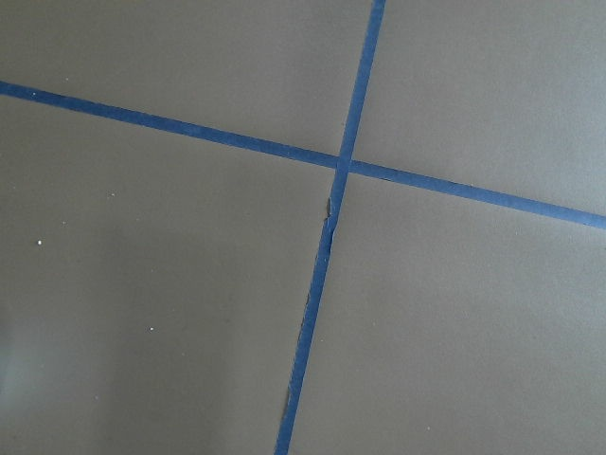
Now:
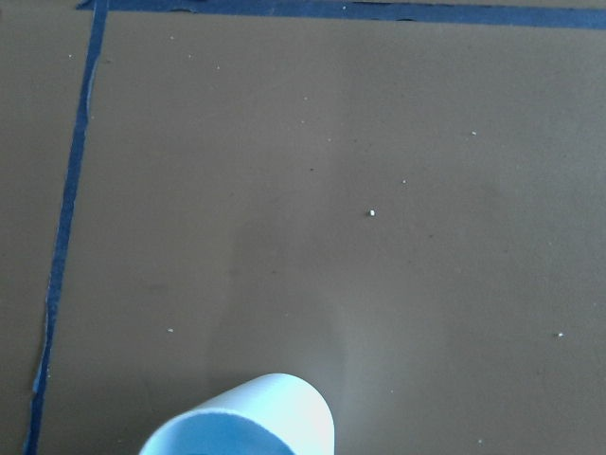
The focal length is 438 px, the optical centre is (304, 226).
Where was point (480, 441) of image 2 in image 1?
[98, 399]
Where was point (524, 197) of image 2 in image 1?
[141, 240]
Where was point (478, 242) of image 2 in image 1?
[110, 267]
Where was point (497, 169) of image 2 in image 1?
[127, 220]
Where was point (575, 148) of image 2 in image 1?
[175, 211]
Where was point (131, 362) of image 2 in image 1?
out of view
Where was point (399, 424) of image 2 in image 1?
[45, 389]
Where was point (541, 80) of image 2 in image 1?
[159, 164]
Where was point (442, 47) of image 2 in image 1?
[100, 133]
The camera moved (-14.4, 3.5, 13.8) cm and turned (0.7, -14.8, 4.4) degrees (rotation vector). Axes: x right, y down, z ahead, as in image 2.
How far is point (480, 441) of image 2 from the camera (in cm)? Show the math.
Same point in image 1: (98, 399)
Lens distortion: small
Without the rotation = (98, 399) rotated by (-0.7, 14.8, -4.4) degrees = (236, 402)
Disparity in x = 236 − 480 = -244 px
Pixels from centre = 236 − 304 = -68 px
Depth = (focal length × move right − pixels from centre × move ahead) / disparity = (438 × (-14.4) − (-68) × 13.8) / (-244) = (-6307.2 − (-938.4)) / (-244) = -5368.8 / (-244) = 22.0 cm
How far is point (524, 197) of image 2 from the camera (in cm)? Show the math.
Same point in image 1: (141, 240)
Lens distortion: small
Without the rotation = (141, 240) rotated by (-0.7, 14.8, -4.4) degrees = (262, 252)
Disparity in x = 262 − 524 = -262 px
Pixels from centre = 262 − 304 = -42 px
Depth = (focal length × move right − pixels from centre × move ahead) / disparity = (438 × (-14.4) − (-42) × 13.8) / (-262) = (-6307.2 − (-579.6)) / (-262) = -5727.6 / (-262) = 21.9 cm
